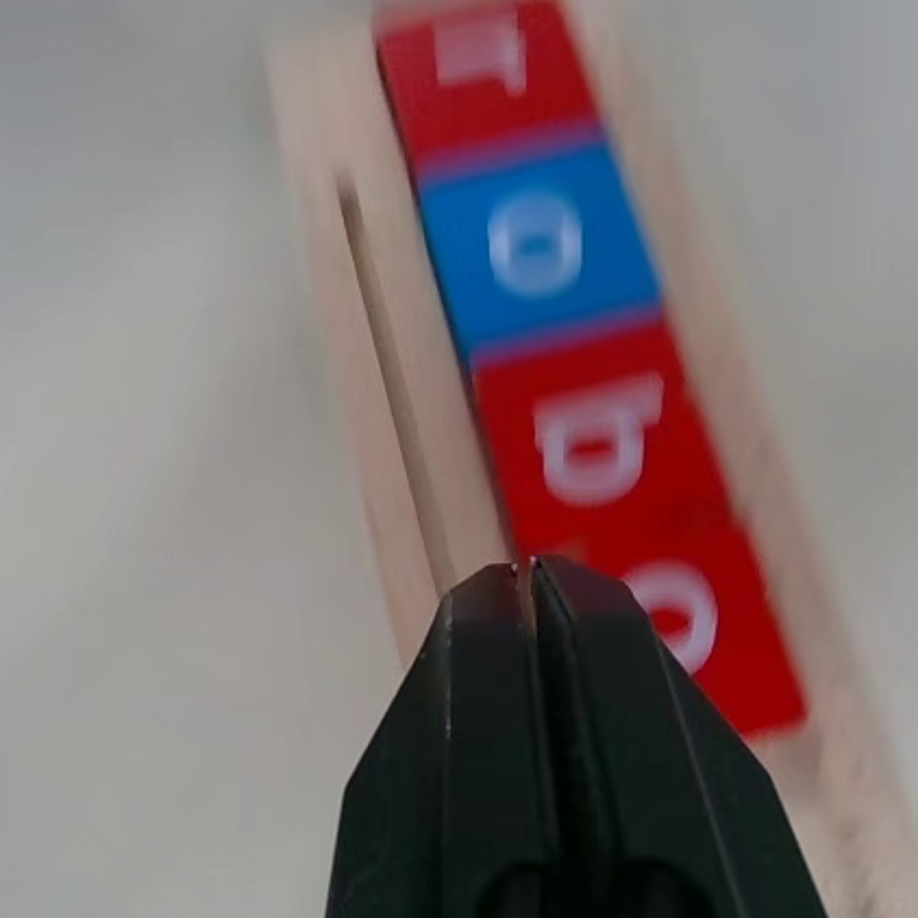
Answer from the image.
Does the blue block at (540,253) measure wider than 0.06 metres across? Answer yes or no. no
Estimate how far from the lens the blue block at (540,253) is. 0.122 metres
